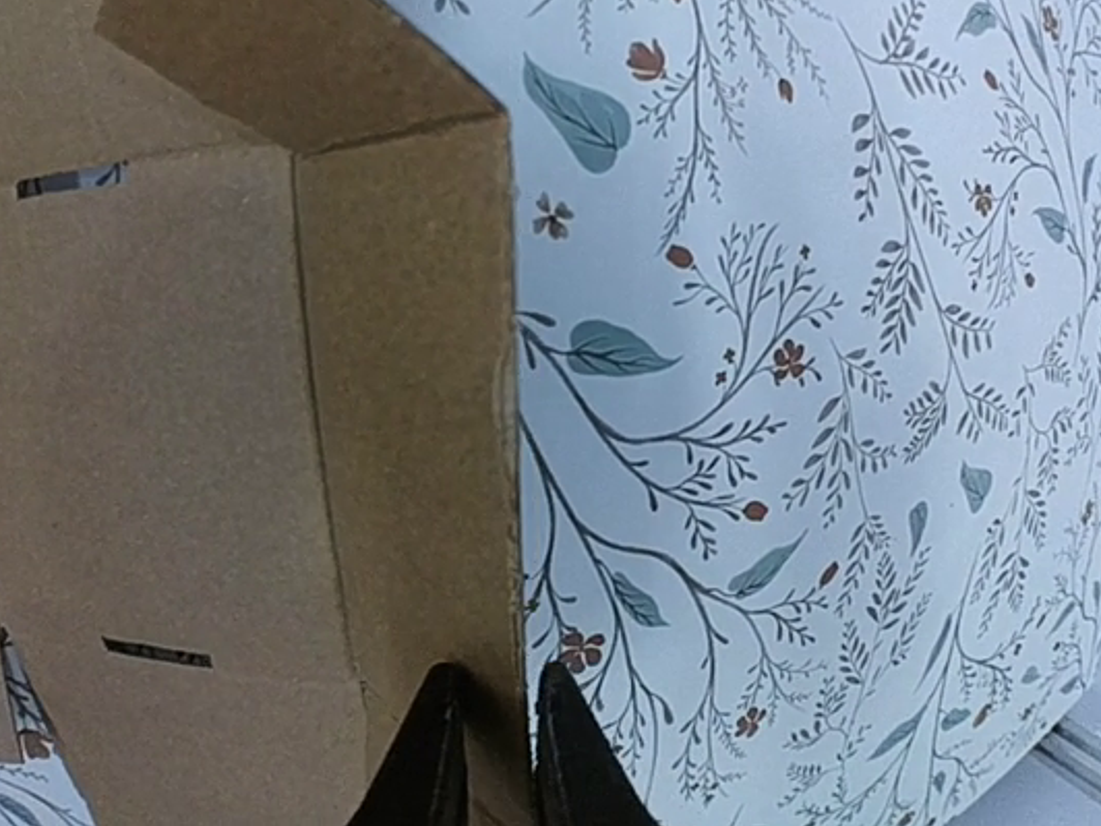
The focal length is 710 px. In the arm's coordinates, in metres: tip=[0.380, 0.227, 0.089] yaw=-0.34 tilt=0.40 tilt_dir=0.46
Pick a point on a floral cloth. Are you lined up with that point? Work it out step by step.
Floral cloth: at (814, 83)
Going straight down, the gripper lands at: (498, 691)
Error right in the image ≈ 0.126 m
Error up in the image ≈ 0.108 m
Image right, in the arm's axes = (cos(yaw), sin(yaw)) = (cos(-0.34), sin(-0.34)) = (0.943, -0.333)
Image up, in the arm's axes = (-sin(yaw), cos(yaw)) = (0.333, 0.943)
Move = error right × image right + error up × image up = 0.126 × (0.943, -0.333) + 0.108 × (0.333, 0.943) = (0.155, 0.060) m
Target = tip + move = (0.380, 0.227) + (0.155, 0.060) = (0.535, 0.287) m
Length of the move = √(0.155² + 0.060²) = 0.166 m
Lined up (within 0.02 m)? 0.166 ≥ 0.02, so no
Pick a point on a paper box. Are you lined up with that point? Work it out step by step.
Paper box: at (170, 425)
Going straight down, the gripper lands at: (498, 691)
Error right in the image ≈ -0.050 m
Error up in the image ≈ 0.028 m
Image right, in the arm's axes = (cos(yaw), sin(yaw)) = (cos(-0.34), sin(-0.34)) = (0.943, -0.333)
Image up, in the arm's axes = (-sin(yaw), cos(yaw)) = (0.333, 0.943)
Move = error right × image right + error up × image up = -0.050 × (0.943, -0.333) + 0.028 × (0.333, 0.943) = (-0.038, 0.043) m
Target = tip + move = (0.380, 0.227) + (-0.038, 0.043) = (0.342, 0.270) m
Length of the move = √((-0.038)² + 0.043²) = 0.057 m
Lined up (within 0.02 m)? 0.057 ≥ 0.02, so no
